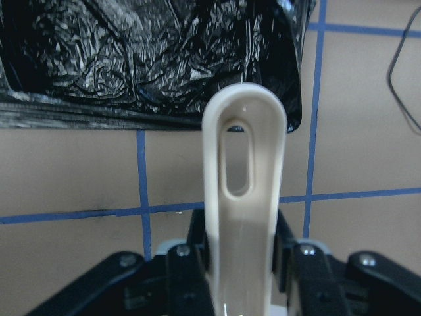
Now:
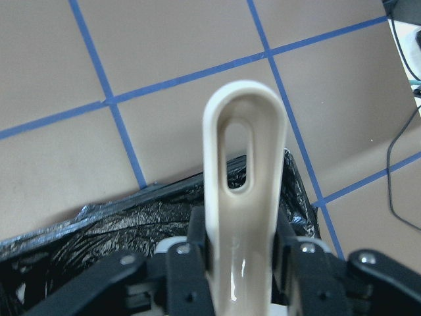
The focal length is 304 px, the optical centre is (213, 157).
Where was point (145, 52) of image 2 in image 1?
out of view
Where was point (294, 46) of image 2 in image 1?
out of view
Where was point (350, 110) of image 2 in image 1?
out of view
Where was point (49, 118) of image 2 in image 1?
out of view
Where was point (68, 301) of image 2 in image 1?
on the gripper
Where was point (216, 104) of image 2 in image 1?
moved
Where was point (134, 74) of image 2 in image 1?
out of view
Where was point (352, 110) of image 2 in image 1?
out of view
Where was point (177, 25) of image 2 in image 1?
out of view
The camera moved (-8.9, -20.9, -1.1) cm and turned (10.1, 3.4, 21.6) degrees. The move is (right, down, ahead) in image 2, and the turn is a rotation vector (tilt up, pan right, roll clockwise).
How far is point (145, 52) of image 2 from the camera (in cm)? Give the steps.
Same point in image 1: out of view, so can't triangulate
Estimated depth ≈ 42.0 cm
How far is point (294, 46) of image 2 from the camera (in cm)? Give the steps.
Same point in image 1: out of view, so can't triangulate
Estimated depth ≈ 48.4 cm
